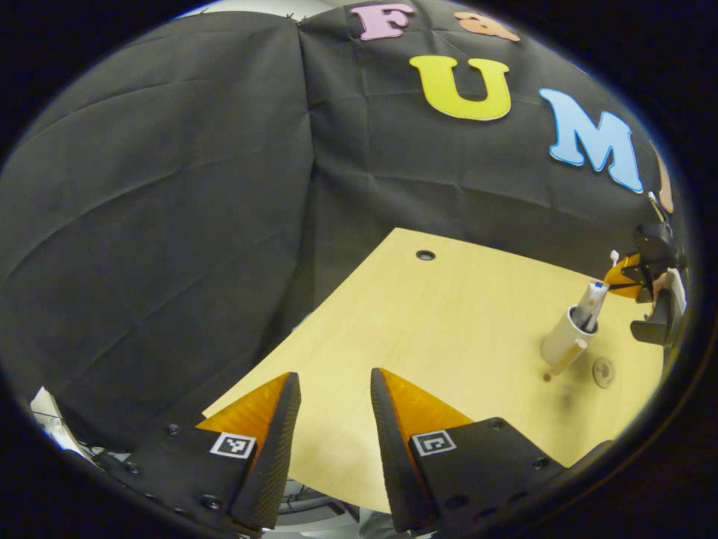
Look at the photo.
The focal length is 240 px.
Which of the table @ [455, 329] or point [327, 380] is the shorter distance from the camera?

Point [327, 380]

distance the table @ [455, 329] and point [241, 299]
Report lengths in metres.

0.709 metres

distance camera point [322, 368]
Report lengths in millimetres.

364 millimetres

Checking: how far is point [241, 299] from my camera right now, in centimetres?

78.1 centimetres

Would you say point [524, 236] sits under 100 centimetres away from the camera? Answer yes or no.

Yes

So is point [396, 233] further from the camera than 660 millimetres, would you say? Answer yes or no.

Yes

